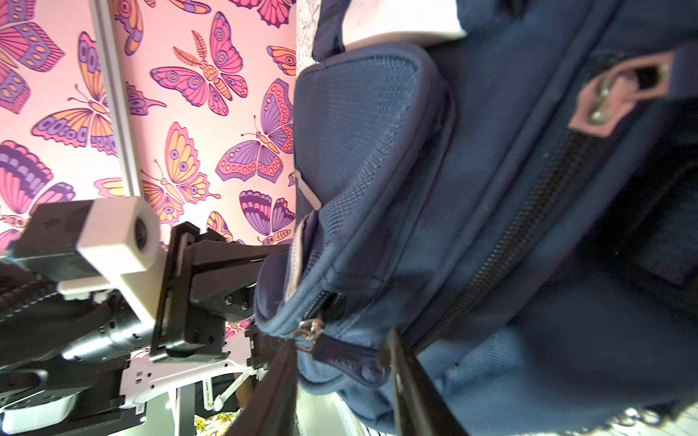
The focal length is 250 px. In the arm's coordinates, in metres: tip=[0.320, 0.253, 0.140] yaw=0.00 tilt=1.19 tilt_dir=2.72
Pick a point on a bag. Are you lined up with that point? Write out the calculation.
Bag: at (420, 155)
Where the gripper would land if lowered straight down: (364, 345)
Gap right in the picture ≈ 0.018 m
Gap up in the picture ≈ 0.069 m
Picture right, in the arm's axes = (cos(yaw), sin(yaw)) = (cos(0.00), sin(0.00)) = (1.000, 0.000)
Picture up, in the arm's axes = (-sin(yaw), cos(yaw)) = (0.000, 1.000)
Move = gap right × picture right + gap up × picture up = 0.018 × (1.000, 0.000) + 0.069 × (0.000, 1.000) = (0.018, 0.069) m
New position = tip + move = (0.320, 0.253) + (0.018, 0.069) = (0.338, 0.322) m
Length of the move = √(0.018² + 0.069²) = 0.071 m
Lined up (within 0.02 m)? 0.071 ≥ 0.02, so no
